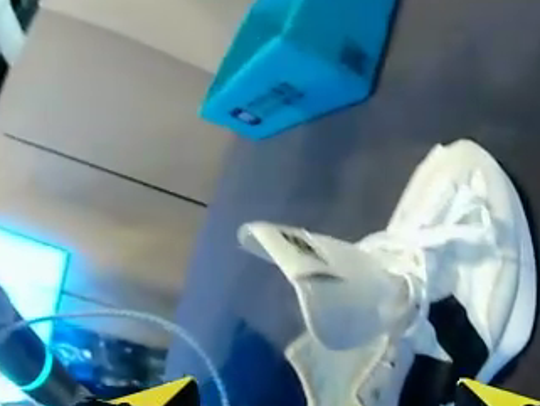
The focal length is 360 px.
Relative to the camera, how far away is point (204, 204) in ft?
6.515

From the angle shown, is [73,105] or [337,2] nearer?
[337,2]

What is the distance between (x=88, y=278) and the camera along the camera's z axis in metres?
1.811

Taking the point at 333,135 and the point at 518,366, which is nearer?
the point at 518,366

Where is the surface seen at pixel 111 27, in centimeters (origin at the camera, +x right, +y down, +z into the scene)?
(-82.6, -90.3, 152.3)

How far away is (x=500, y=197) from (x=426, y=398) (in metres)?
0.129

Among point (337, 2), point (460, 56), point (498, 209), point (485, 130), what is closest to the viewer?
point (498, 209)

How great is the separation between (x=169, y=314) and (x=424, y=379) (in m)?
2.089

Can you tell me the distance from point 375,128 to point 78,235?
1814 mm

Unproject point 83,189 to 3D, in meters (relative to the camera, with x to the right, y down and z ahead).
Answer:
(-1.004, -0.104, 1.717)

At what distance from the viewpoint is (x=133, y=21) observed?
158.6cm

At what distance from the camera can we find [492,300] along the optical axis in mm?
168

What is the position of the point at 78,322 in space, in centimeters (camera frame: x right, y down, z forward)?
(-117.0, 64.7, 180.6)

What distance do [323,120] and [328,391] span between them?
41.2 centimetres

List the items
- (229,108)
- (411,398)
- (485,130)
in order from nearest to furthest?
(411,398)
(485,130)
(229,108)

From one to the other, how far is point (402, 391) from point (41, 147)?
1974 mm

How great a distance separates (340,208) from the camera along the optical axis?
1.346 ft

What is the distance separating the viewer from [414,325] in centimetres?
16.1

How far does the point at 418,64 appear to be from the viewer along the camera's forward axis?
37.2 centimetres

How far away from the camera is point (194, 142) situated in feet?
6.130

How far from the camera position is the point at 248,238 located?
160 millimetres

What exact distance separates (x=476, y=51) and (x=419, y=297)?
28.1 centimetres

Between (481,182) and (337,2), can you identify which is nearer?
(481,182)
